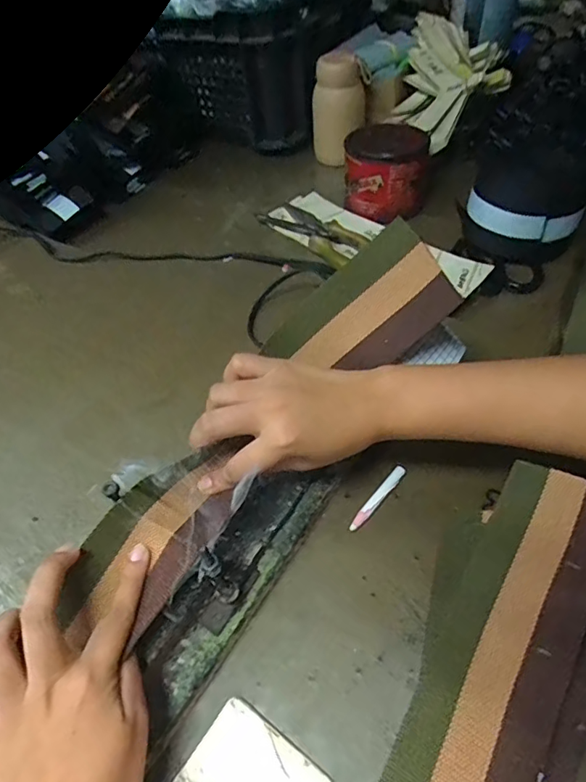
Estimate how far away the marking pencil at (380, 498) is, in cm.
40.7
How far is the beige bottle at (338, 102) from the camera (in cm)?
73.5
